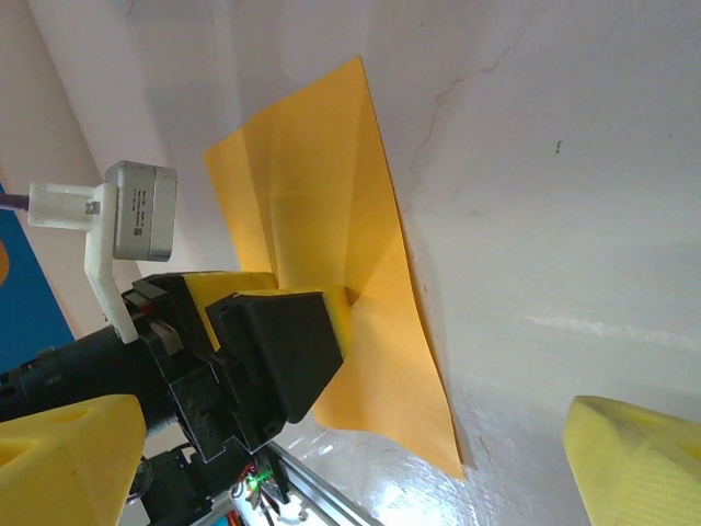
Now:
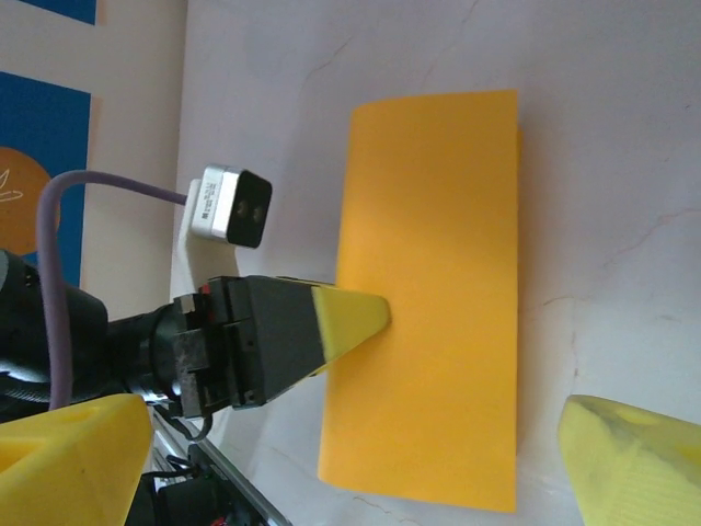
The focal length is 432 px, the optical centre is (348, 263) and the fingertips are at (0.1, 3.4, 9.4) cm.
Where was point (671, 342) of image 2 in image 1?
[487, 239]
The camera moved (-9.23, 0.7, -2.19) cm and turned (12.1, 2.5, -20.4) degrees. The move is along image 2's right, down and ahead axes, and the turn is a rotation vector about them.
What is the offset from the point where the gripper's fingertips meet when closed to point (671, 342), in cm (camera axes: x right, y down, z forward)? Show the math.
In image 1: (487, 239)
Lens distortion: small
Corrected for the turn = (487, 239) rotated by (-12.1, -2.5, 20.4) degrees = (453, 376)
Parallax in x = 453 − 671 = -218 px
Pixels from centre = 453 − 348 = 105 px
Depth = (focal length × move right − pixels from centre × move ahead) / parallax = (432 × (-9.23) − 105 × (-2.19)) / (-218) = (-3987.36 − (-229.95)) / (-218) = -3757.41 / (-218) = 17.2 cm
Right of the camera ≈ 13.1 cm
Down from the camera ≈ 3.2 cm
From the fingertips = (right, down, depth) − fingertips = (13.1, 3.2, 17.2) − (0.1, 3.4, 9.4) = (13.0, -0.2, 7.8) cm
Between the fingers? no
